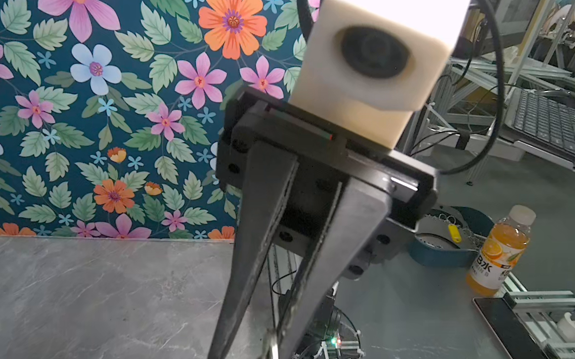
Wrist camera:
Hey, which is nearer the camera, the point at (477, 266) or the point at (329, 160)?
point at (329, 160)
Give me the direct distance from the point at (364, 18) to the point at (167, 140). Answer in inches. A rough figure will do.
27
Guess how far the point at (364, 18) is from the lens. Answer in inches. A rough figure will do.
3
distance camera the point at (209, 173)
Answer in inches. A rough figure will do.
30
In three-dimensional space, how far apart are the point at (329, 160) and the point at (164, 272)? Answer in inches. A rough figure will do.
25
